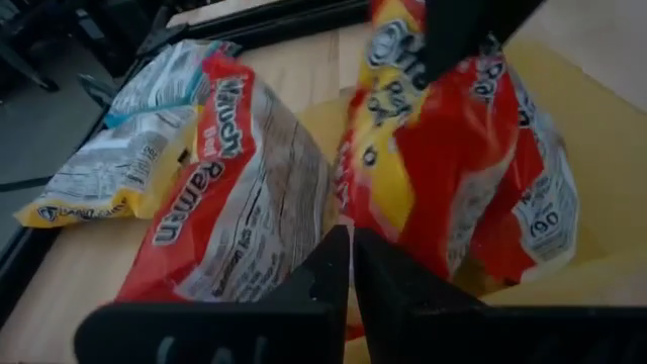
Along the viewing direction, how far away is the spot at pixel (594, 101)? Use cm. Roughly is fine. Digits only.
22

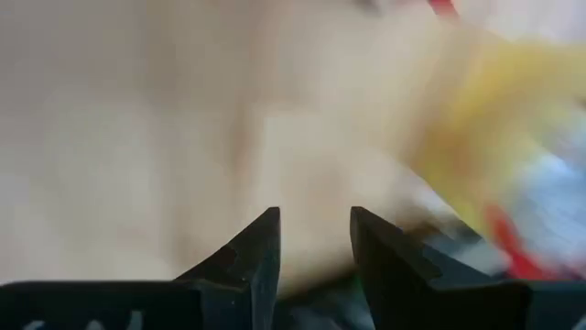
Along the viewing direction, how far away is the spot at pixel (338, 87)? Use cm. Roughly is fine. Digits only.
15

